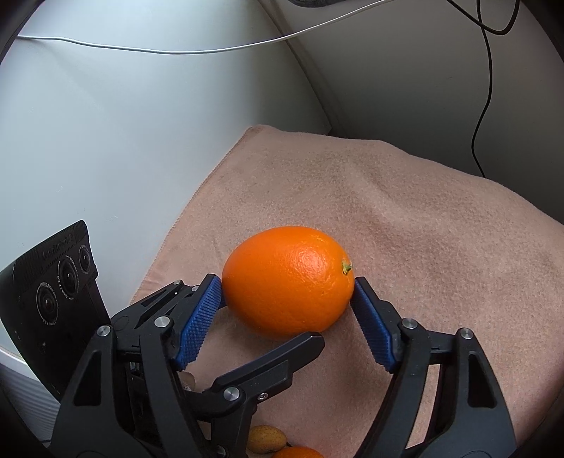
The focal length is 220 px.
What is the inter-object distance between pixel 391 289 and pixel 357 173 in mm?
90

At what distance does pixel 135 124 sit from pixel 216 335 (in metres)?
0.211

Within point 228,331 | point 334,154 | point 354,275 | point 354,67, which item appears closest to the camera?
point 354,275

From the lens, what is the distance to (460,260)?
0.311 feet

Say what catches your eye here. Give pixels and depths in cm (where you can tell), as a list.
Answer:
- peach cloth (405,211): 12.7 cm
- small tan fruit (266,439)
- large orange (287,280): 9.0 cm
- small orange (300,453)

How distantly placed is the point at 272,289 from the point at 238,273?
2.0 centimetres

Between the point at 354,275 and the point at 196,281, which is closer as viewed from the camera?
the point at 354,275

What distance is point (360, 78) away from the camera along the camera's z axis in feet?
0.770

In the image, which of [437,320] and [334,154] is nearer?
[437,320]

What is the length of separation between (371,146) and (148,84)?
0.222 meters

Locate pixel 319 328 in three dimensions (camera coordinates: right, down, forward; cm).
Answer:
(1.7, 5.0, 9.4)

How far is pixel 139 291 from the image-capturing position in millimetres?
220

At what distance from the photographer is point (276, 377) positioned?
71 millimetres

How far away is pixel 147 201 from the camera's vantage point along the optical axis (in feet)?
0.668

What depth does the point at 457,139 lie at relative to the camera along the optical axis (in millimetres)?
201

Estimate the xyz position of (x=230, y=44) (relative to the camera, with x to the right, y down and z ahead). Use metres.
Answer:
(-0.064, -0.218, 0.192)

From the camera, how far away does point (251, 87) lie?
0.241 meters

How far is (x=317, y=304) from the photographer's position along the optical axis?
89mm
